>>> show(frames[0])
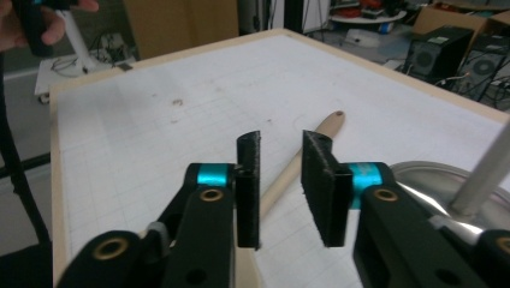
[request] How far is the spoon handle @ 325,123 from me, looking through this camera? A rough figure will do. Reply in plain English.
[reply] Roughly 329 mm from the viewpoint.
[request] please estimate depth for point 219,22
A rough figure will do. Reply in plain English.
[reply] It's roughly 1837 mm from the lens.
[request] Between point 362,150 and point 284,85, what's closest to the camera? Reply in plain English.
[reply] I'd say point 362,150.
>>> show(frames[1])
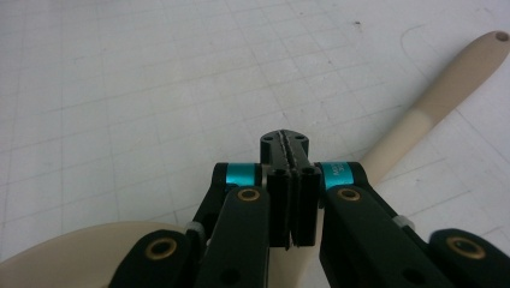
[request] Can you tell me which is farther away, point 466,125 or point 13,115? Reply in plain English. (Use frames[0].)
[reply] That would be point 13,115.
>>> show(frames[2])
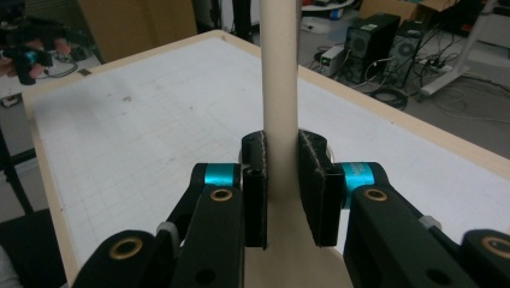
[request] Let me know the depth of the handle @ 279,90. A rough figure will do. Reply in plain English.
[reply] Estimated at 104 mm.
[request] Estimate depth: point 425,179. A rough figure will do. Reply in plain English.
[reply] It's about 359 mm away.
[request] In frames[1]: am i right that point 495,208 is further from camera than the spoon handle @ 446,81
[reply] Nope
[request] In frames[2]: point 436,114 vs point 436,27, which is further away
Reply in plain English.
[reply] My answer is point 436,27.
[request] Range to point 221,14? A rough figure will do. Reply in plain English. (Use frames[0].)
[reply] Somewhere near 1816 mm.
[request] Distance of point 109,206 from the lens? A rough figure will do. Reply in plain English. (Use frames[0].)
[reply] The camera is 262 mm from point 109,206.
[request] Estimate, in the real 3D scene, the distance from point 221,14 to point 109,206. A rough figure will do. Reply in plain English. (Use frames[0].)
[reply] Somewhere around 1830 mm.
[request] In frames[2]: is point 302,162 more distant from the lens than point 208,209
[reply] Yep
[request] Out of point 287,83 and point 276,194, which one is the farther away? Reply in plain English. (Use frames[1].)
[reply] Point 287,83 is more distant.
